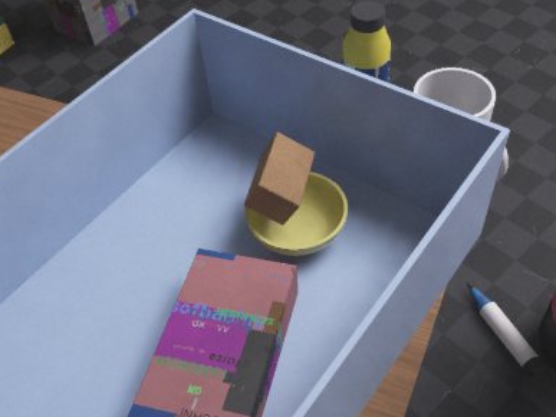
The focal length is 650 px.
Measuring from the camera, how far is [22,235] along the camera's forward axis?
530 millimetres

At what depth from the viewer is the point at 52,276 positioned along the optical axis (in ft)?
1.824

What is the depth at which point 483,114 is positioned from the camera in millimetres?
537

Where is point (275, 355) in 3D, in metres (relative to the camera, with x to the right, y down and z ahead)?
(-0.002, 0.108, 0.473)

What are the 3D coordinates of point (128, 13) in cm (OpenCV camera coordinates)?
(-18.1, -23.6, 79.8)

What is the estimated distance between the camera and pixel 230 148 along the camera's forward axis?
2.106 feet

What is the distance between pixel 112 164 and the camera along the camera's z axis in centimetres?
58.4

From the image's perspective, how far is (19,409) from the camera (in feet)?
1.571

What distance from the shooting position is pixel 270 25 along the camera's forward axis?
77.7 cm

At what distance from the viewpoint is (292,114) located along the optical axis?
1.969ft

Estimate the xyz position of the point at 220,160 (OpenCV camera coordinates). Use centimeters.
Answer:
(-5.6, -4.6, 63.2)

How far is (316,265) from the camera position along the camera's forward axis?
1.785ft
